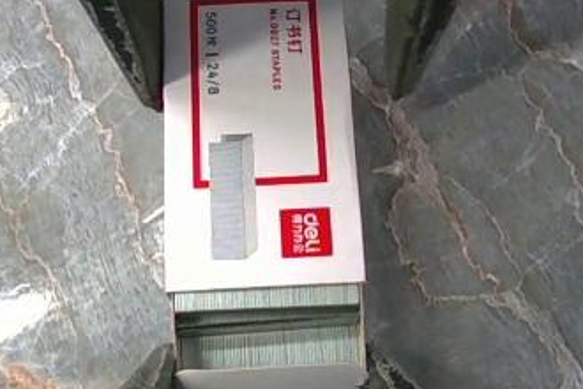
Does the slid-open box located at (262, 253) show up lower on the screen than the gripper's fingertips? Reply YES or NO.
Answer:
NO
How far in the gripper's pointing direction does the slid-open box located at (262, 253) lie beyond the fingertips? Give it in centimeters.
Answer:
0.8 cm
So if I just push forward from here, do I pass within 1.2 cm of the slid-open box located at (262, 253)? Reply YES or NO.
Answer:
NO
